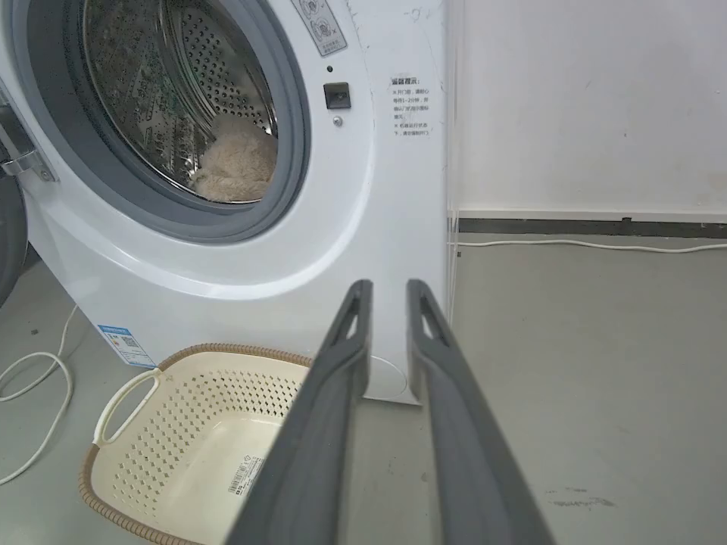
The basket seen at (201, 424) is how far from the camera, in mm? 607mm
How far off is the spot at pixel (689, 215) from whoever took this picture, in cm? 78.5cm
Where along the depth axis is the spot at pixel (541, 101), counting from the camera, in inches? 29.2in
